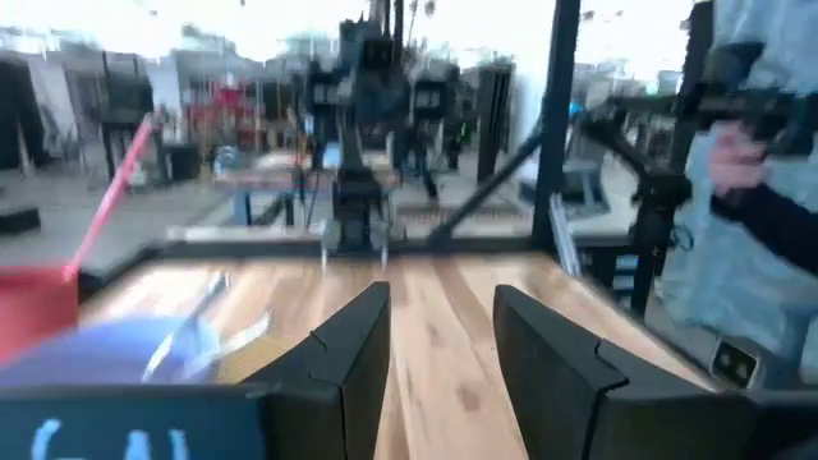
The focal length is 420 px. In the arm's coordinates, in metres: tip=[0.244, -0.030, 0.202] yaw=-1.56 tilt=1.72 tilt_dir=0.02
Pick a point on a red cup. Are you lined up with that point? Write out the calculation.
Red cup: at (38, 294)
Spot straight below the gripper: below the image
Offset right in the image ~ -0.336 m
Offset up in the image ~ 0.235 m
Image right, in the arm's axes = (cos(yaw), sin(yaw)) = (cos(-1.56), sin(-1.56)) = (0.011, -1.000)
Image up, in the arm's axes = (-sin(yaw), cos(yaw)) = (1.000, 0.011)
Move = offset right * image right + offset up * image up = -0.336 * (0.011, -1.000) + 0.235 * (1.000, 0.011) = (0.231, 0.339) m
New position = tip + move = (0.244, -0.030) + (0.231, 0.339) = (0.475, 0.309) m
Length of the move = sqrt(0.231**2 + 0.339**2) = 0.410 m
Lined up (within 0.02 m)? 0.410 >= 0.02, so no
